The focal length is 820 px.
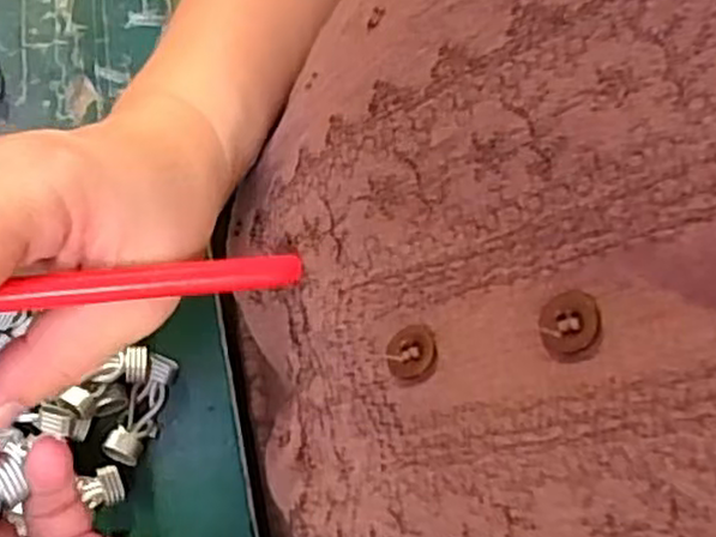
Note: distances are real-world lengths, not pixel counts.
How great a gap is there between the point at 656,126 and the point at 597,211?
2.0 cm

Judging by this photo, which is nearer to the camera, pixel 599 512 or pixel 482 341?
pixel 599 512

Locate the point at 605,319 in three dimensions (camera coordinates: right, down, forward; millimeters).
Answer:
(49, 10, 187)

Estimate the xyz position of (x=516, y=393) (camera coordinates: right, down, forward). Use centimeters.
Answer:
(3.2, 2.6, 19.0)

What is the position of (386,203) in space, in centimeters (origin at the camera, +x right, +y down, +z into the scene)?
(0.6, -1.7, 21.6)

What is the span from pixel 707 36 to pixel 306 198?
10.6 centimetres

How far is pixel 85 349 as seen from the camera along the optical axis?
0.218 meters

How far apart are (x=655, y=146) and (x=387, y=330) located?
7.3 centimetres

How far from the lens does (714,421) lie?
0.555 ft

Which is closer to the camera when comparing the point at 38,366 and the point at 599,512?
the point at 599,512

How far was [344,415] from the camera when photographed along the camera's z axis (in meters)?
0.222

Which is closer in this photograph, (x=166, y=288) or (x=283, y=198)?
(x=166, y=288)

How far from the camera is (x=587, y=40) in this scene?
7.43 inches

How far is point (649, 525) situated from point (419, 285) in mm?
69

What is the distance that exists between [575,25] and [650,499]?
0.320 ft

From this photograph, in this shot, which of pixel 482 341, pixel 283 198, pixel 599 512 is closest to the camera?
pixel 599 512

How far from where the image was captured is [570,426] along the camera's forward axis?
7.19 inches

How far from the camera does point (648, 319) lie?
182 millimetres

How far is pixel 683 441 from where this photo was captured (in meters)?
0.171

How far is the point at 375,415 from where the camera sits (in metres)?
0.212

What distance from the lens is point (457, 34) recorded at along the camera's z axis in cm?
20.6

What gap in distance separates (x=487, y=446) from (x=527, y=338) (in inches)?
0.99

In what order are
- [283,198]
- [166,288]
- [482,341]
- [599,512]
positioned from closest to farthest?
[599,512], [482,341], [166,288], [283,198]
